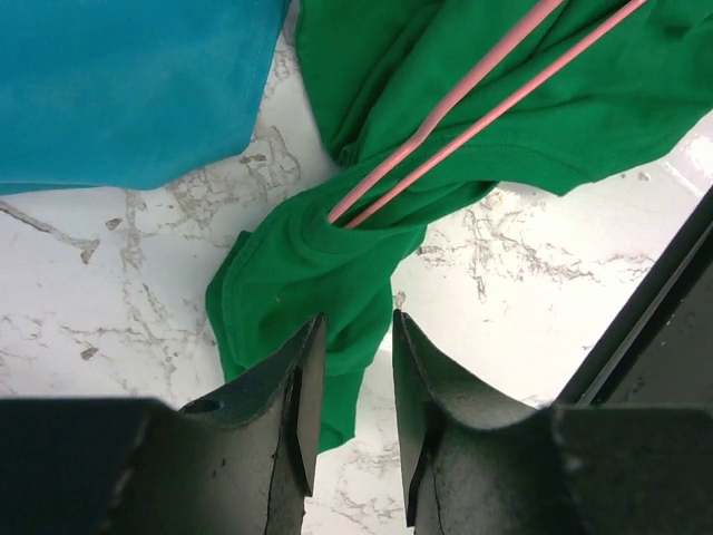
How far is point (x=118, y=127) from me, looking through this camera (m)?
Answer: 0.222 metres
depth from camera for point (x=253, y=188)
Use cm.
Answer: 25.3 centimetres
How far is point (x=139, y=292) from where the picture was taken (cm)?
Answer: 25.5 centimetres
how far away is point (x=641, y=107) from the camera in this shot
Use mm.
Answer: 248 millimetres
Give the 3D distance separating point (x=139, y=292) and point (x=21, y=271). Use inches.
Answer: 2.5 inches
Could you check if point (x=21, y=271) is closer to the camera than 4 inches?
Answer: No
